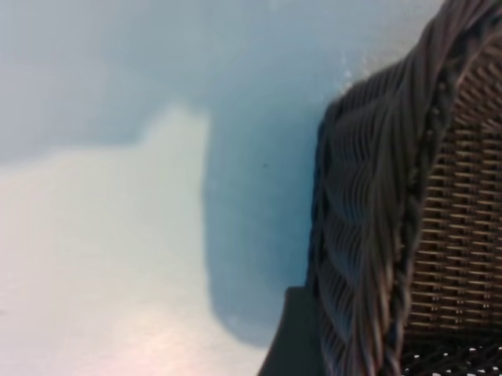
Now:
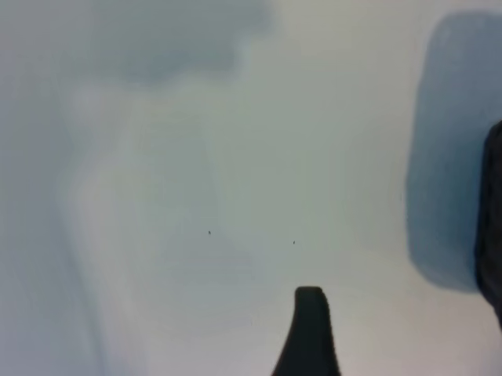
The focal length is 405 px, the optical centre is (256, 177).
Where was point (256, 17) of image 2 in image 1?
out of view
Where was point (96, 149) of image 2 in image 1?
out of view
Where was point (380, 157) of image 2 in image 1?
[206, 171]
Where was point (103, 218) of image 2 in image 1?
out of view
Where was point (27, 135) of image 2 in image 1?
out of view
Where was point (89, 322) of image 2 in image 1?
out of view
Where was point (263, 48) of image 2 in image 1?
out of view
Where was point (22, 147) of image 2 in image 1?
out of view
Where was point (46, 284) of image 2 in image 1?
out of view
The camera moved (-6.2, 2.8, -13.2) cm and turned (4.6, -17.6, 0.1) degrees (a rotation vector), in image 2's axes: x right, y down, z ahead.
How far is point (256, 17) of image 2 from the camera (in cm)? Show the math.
Same point in image 1: out of view, so can't triangulate
Estimated depth: about 29.6 cm
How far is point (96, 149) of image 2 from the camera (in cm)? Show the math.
Same point in image 1: out of view, so can't triangulate
Estimated depth: about 28.7 cm
